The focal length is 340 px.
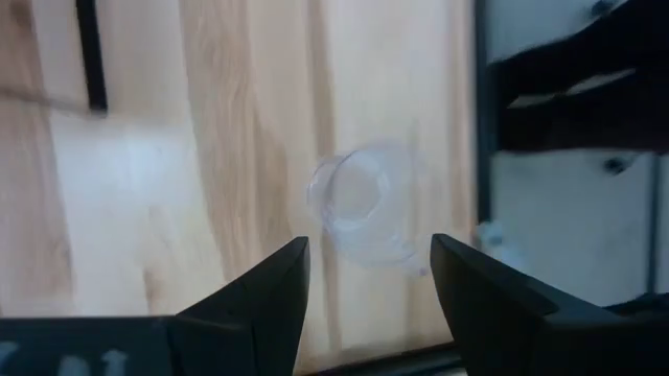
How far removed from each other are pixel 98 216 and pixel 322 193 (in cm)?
16.3

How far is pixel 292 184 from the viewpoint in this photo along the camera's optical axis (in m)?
0.27

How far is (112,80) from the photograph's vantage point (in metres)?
0.23

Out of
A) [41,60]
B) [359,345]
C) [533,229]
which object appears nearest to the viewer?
[41,60]

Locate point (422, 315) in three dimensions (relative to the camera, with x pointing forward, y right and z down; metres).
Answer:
(0.314, 0.079, 0.116)

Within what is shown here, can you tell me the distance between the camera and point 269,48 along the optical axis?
25.7 centimetres

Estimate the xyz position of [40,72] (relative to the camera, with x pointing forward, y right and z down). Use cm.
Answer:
(22.1, -19.6, -7.9)

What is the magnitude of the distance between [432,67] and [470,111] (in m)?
0.05

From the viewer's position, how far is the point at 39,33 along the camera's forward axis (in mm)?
219

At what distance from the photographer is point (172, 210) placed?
0.819ft

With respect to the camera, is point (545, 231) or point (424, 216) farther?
point (545, 231)

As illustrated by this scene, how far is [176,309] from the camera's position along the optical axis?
0.26 m

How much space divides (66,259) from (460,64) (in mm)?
347

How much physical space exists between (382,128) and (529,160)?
159 mm

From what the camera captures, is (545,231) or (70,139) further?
(545,231)

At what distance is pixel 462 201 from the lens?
31.4cm

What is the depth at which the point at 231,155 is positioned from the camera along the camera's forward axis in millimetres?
257

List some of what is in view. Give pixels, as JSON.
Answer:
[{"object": "small clear cup", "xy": [365, 204]}]
